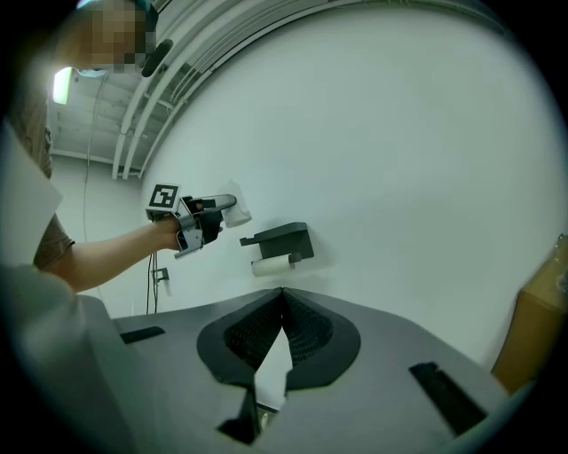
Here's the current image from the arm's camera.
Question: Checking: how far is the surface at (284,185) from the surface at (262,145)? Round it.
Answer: 19 centimetres

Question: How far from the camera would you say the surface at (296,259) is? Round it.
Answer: 29 centimetres

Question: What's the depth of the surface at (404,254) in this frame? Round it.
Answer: 25 centimetres

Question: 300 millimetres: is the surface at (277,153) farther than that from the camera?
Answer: yes

